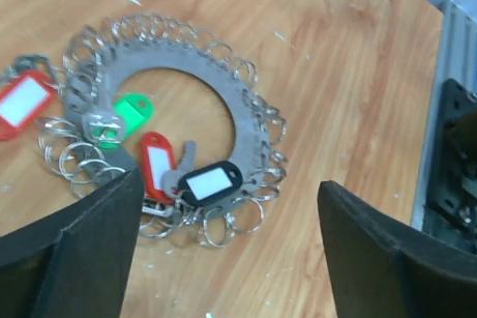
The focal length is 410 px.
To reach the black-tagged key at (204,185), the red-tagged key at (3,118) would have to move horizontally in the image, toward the right.
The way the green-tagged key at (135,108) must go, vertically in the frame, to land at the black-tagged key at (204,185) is down.
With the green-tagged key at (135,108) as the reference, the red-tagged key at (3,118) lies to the left in the picture.
